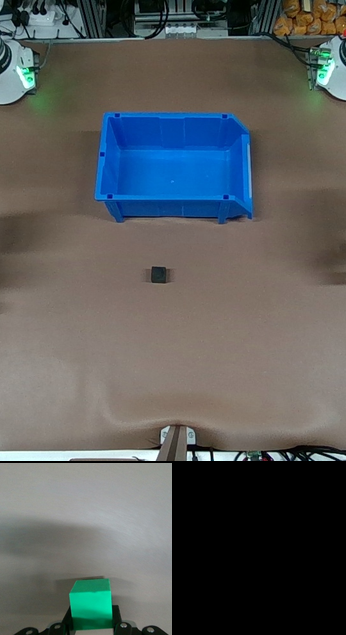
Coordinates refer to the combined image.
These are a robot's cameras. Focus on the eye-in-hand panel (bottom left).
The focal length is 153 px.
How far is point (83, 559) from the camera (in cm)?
15.6
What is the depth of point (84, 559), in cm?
15.6
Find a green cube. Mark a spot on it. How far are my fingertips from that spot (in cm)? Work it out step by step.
Where the fingertips would meet: at (94, 613), depth: about 16.4 cm
Green cube: at (91, 607), depth: about 12.5 cm
Ahead = object depth - fingertip depth = 12.5 - 16.4 = -3.9 cm
Right of the fingertips: about 0.0 cm
Down from the fingertips: about -1.9 cm
Straight-line distance = sqrt(ahead^2 + right^2 + down^2) = sqrt((-3.9)^2 + 0.0^2 + (-1.9)^2) = 4.3 cm
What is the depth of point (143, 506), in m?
0.15
